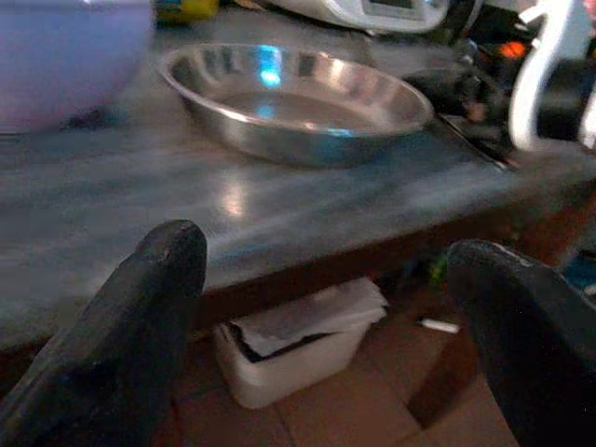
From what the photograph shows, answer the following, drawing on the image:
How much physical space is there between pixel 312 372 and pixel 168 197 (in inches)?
28.01

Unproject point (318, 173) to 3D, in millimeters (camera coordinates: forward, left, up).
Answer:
(199, -8, 26)

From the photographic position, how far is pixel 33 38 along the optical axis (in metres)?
0.143

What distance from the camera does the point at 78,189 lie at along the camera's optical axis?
157mm

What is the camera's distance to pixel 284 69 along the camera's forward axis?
277 mm

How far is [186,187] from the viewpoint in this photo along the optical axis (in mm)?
171

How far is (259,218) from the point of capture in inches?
6.35

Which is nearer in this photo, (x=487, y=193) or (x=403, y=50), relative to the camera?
(x=487, y=193)

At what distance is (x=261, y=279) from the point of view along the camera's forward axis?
152 millimetres

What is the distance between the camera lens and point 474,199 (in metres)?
0.213

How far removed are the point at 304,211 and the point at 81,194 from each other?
0.094 metres

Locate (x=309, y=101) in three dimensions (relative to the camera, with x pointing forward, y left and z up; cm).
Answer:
(26.7, -0.5, 8.7)

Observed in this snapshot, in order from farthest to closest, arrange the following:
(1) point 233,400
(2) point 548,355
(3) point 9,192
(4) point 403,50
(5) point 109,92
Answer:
(1) point 233,400, (4) point 403,50, (5) point 109,92, (3) point 9,192, (2) point 548,355

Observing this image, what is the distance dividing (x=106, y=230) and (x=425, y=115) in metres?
0.189

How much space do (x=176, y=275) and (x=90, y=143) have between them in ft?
0.473

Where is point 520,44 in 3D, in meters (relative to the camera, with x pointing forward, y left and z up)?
(0.241, -0.140, 0.115)

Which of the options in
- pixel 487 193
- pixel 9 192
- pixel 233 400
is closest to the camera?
pixel 9 192

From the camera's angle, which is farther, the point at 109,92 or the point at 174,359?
the point at 109,92

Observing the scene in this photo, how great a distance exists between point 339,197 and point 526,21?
6.78 inches

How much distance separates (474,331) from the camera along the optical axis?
0.089 m

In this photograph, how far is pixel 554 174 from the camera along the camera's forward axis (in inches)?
9.82

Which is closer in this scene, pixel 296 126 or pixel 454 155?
pixel 296 126

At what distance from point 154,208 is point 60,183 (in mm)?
43
